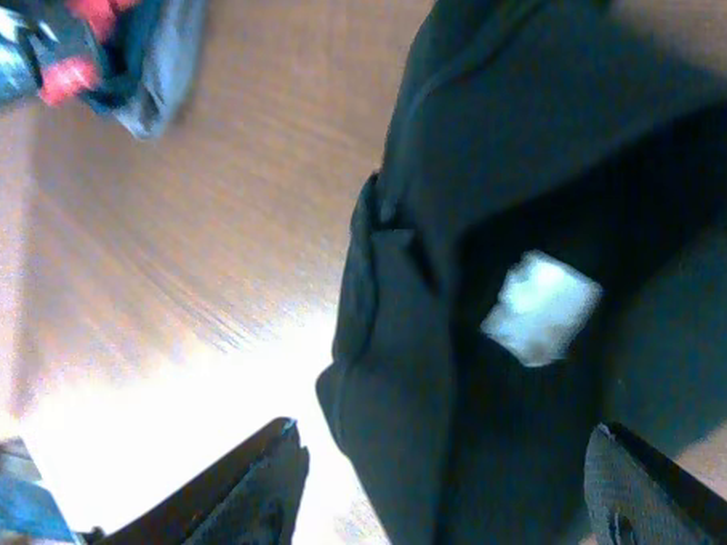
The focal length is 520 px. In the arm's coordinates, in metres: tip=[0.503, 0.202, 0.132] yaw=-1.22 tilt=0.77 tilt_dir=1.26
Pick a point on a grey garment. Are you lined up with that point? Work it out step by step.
Grey garment: pixel (148, 113)
Spot straight below the gripper: (616, 366)
Offset right in the picture: about -0.403 m
Offset up in the picture: about 0.156 m
Picture right, in the arm's axes = (cos(yaw), sin(yaw)) = (cos(-1.22), sin(-1.22)) = (0.344, -0.939)
Picture up, in the arm's axes = (-sin(yaw), cos(yaw)) = (0.939, 0.344)
Move = offset right * picture right + offset up * picture up = -0.403 * (0.344, -0.939) + 0.156 * (0.939, 0.344) = (0.008, 0.432) m
Target = tip + move = (0.503, 0.202) + (0.008, 0.432) = (0.511, 0.634) m
Distance to move = sqrt(0.008^2 + 0.432^2) = 0.432 m
Lined up (within 0.02 m)? 0.432 >= 0.02, so no
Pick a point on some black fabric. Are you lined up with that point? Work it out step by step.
Black fabric: pixel (578, 146)
Spot straight below the gripper: (616, 366)
Offset right in the picture: about 0.015 m, ignoring height (the point only appears left of the landing spot because of the viewpoint)
Offset up in the picture: about 0.057 m
Picture right, in the arm's axes = (cos(yaw), sin(yaw)) = (cos(-1.22), sin(-1.22)) = (0.344, -0.939)
Picture up, in the arm's axes = (-sin(yaw), cos(yaw)) = (0.939, 0.344)
Move = offset right * picture right + offset up * picture up = 0.015 * (0.344, -0.939) + 0.057 * (0.939, 0.344) = (0.059, 0.006) m
Target = tip + move = (0.503, 0.202) + (0.059, 0.006) = (0.562, 0.208) m
Distance to move = sqrt(0.059^2 + 0.006^2) = 0.059 m
Lined up (within 0.02 m)? 0.059 >= 0.02, so no
